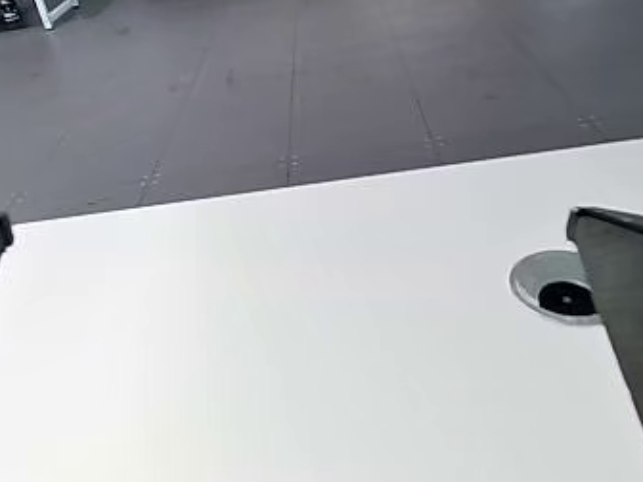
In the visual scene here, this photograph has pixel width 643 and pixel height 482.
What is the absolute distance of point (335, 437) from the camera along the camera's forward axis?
300 millimetres

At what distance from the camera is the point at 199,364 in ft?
1.191

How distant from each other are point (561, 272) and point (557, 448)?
5.30 inches

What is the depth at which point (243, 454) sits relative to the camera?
0.301 metres

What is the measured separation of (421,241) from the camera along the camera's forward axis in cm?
42.9

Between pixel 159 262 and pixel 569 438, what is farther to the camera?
pixel 159 262

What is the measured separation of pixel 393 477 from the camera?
0.903 ft

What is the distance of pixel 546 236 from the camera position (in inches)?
16.03

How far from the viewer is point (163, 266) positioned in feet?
1.525

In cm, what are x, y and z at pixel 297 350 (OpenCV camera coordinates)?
(-1.5, 6.7, 35.7)

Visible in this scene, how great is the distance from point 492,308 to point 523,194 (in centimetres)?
13.7

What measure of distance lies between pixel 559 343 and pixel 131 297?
29.8cm

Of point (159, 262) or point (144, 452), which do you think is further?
point (159, 262)

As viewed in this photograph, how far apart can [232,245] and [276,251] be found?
42 millimetres

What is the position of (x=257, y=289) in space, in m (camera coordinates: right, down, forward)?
(-0.046, 0.035, 0.416)

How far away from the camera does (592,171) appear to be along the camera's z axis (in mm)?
462

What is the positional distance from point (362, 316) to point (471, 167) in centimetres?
20.5

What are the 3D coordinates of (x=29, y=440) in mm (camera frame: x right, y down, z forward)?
(-164, 112, 335)

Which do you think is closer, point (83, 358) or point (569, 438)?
point (569, 438)

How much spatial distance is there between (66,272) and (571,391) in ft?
1.267

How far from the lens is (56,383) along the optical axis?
37.2 cm
